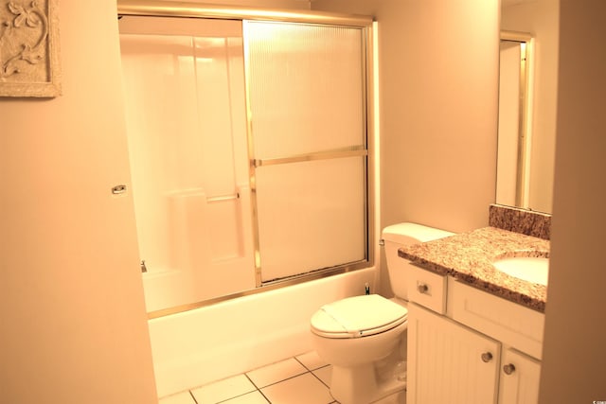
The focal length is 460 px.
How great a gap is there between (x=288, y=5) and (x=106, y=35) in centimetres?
172

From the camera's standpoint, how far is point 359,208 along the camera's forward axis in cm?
295

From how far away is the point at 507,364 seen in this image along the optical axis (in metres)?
1.40

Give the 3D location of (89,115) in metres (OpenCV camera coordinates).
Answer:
(-0.79, -0.32, 1.70)

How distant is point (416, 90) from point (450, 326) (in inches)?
55.0

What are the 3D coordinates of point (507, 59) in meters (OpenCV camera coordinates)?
(0.89, -0.63, 2.00)

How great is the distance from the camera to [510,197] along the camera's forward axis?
2.07 metres

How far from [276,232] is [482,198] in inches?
45.9

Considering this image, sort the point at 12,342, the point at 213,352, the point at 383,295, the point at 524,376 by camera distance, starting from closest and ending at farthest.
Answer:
the point at 524,376, the point at 12,342, the point at 213,352, the point at 383,295

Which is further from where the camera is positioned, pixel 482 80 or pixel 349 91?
pixel 349 91

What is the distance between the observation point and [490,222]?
2.17m

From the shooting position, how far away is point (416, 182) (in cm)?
260

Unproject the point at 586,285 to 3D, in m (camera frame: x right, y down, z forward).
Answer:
(0.33, 0.10, 0.53)

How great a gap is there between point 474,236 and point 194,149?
2121mm

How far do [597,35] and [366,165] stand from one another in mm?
2387

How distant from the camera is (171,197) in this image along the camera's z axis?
10.9 ft

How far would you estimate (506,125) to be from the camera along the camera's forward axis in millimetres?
2045

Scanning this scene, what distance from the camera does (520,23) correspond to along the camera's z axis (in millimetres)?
1921

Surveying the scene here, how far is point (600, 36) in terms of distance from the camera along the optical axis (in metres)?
0.50

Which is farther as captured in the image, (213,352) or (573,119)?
(213,352)

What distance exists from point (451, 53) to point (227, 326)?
1858 millimetres

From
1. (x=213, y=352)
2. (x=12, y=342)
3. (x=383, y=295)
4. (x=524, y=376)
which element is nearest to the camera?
(x=524, y=376)
